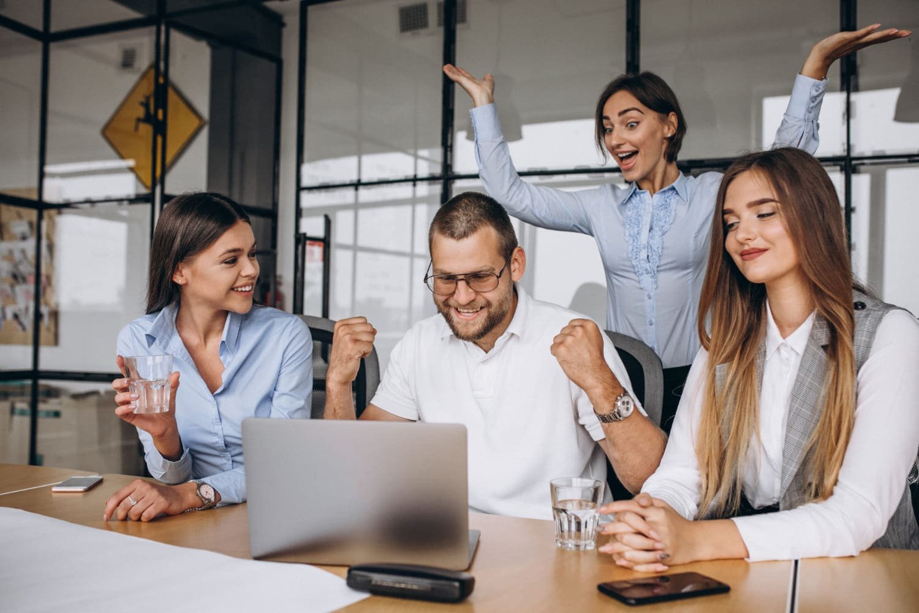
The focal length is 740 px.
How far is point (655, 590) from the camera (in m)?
0.956
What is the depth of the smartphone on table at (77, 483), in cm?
159.4
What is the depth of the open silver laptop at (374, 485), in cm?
103.6
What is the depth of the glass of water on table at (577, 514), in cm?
114.8
